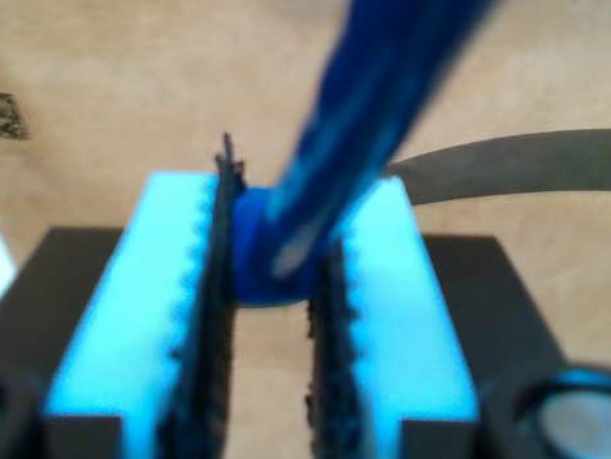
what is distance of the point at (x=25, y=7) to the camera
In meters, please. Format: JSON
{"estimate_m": 0.260}
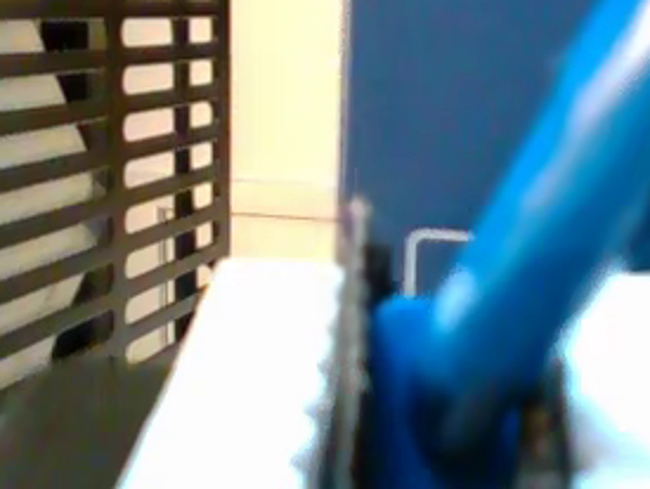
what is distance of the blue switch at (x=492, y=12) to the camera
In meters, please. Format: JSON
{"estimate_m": 0.115}
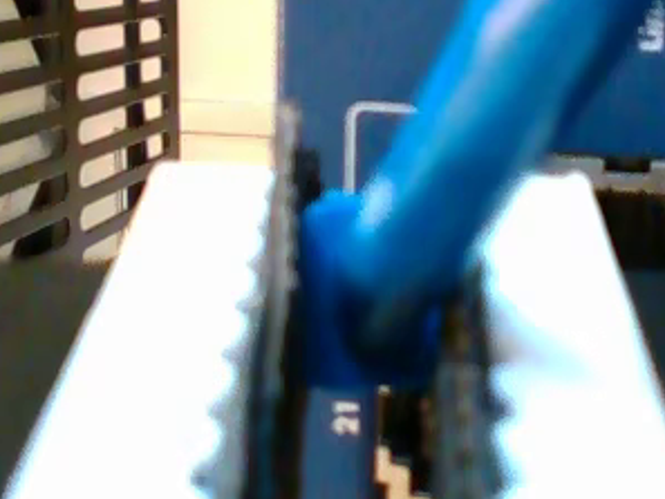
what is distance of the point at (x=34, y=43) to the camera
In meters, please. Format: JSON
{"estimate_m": 0.448}
